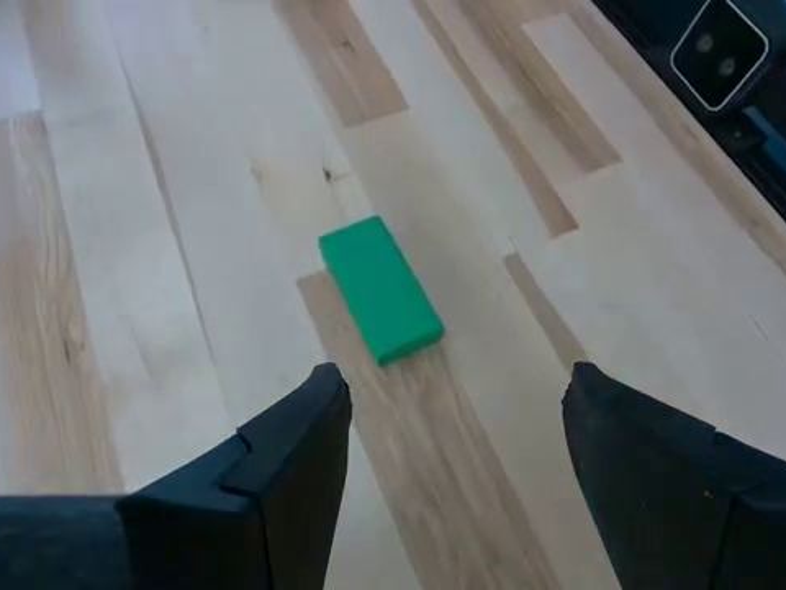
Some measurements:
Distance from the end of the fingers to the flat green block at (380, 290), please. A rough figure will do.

about 114 millimeters

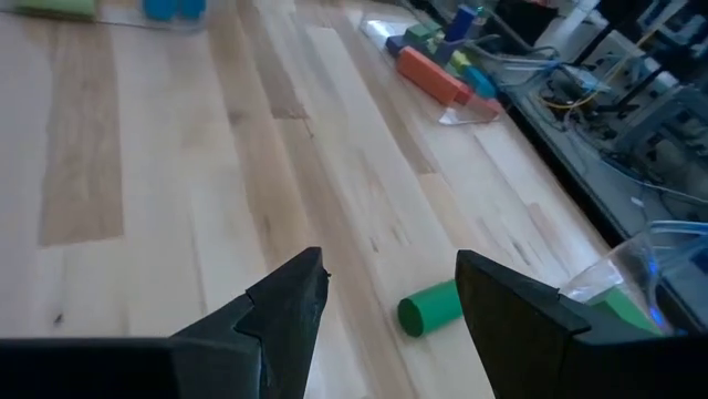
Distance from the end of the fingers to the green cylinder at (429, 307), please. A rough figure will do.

about 165 millimeters

